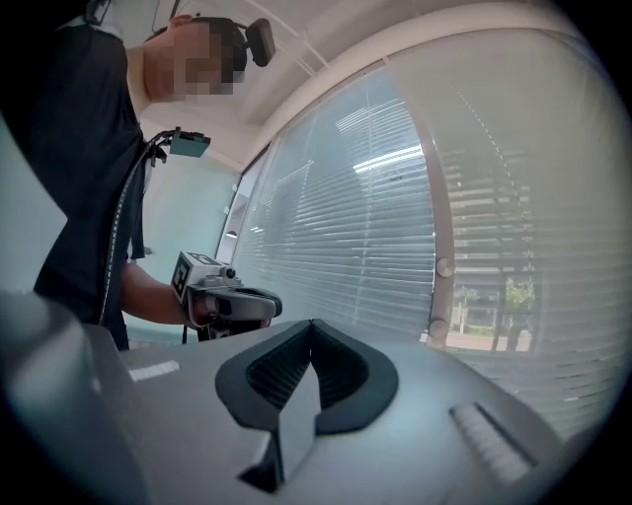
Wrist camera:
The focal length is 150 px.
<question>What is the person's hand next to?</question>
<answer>A grey handheld device</answer>
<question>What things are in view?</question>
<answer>A person, handheld device, black gripper jaws, windows, blinds</answer>
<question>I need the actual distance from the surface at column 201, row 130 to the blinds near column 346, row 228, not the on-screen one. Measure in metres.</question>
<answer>2.455</answer>
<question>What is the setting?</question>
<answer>It is an indoor room with a white ceiling and large windows.</answer>
